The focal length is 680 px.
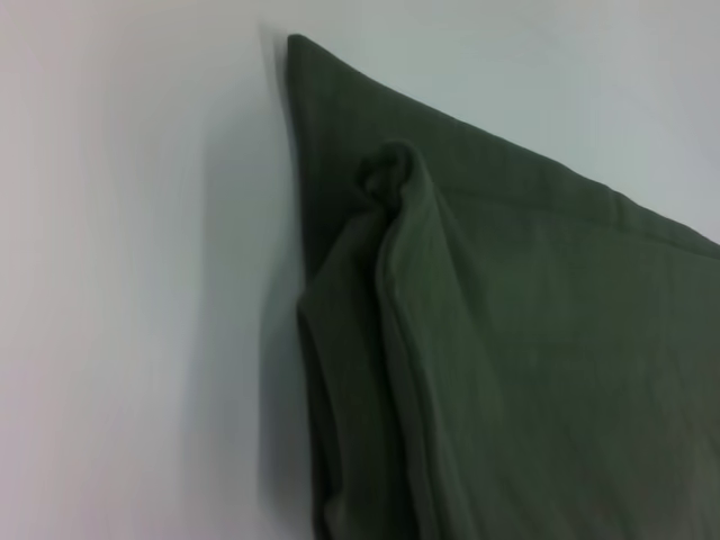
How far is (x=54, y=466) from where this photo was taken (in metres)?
0.18

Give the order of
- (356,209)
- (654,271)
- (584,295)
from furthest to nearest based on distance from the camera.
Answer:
(654,271) → (584,295) → (356,209)

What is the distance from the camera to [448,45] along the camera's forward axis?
1.189ft

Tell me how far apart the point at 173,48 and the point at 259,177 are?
52mm

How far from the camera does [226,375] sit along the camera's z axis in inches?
8.53

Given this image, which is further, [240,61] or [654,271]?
[654,271]

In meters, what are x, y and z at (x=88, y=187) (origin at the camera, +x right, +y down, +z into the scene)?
(-0.078, -0.025, 0.204)

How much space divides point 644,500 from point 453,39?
0.26 meters

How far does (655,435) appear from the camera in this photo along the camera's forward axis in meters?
0.39

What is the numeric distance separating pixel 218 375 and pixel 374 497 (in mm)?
61

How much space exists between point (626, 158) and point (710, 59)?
0.30m

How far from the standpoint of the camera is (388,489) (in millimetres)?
212

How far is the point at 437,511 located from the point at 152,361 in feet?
0.30

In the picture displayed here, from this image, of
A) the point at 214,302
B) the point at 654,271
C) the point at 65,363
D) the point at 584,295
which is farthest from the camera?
the point at 654,271

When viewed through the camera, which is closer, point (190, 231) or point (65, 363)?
point (65, 363)

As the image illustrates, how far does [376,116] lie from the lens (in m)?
0.30

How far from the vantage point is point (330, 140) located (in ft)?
0.89

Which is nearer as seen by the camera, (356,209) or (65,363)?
(65,363)

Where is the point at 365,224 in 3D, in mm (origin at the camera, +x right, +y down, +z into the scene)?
(5, -18, 245)

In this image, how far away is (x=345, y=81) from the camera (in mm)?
294

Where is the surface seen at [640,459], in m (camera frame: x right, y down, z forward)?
(0.154, 0.099, 0.369)

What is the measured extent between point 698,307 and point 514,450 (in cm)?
24.9

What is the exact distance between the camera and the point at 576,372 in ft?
1.15
